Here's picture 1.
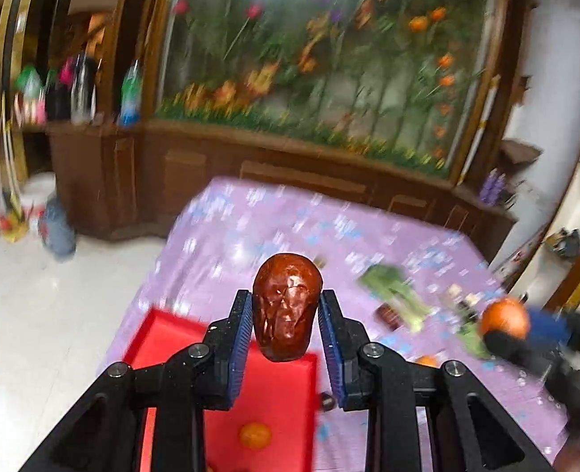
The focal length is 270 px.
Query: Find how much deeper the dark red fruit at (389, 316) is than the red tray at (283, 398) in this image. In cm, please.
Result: about 13.8 centimeters
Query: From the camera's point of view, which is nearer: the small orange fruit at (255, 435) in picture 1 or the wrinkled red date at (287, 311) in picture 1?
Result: the wrinkled red date
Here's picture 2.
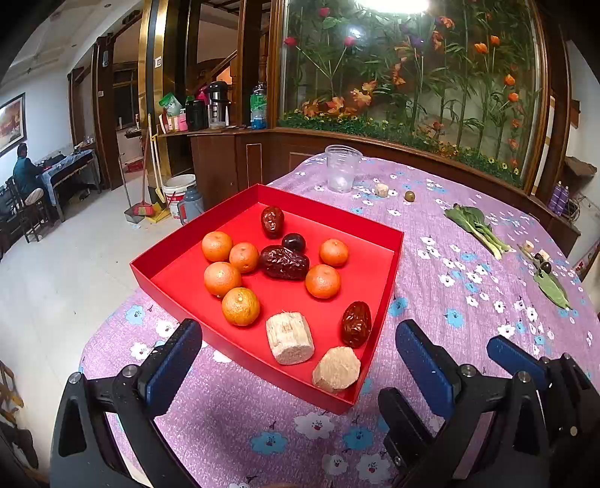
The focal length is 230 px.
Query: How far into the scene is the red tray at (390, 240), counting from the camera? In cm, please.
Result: about 30.0 centimeters
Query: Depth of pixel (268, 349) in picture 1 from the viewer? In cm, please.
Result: about 10.9 centimeters
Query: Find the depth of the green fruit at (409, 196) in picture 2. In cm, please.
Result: about 45.3 centimeters
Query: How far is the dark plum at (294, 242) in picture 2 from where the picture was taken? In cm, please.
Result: about 26.9 centimeters
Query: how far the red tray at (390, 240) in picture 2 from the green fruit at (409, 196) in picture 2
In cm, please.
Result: about 21.9 centimeters
